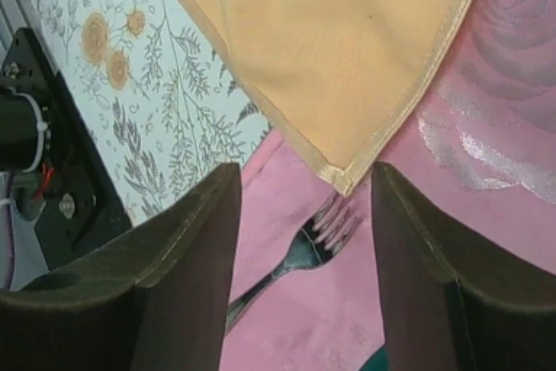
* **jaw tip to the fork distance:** 13.5 cm
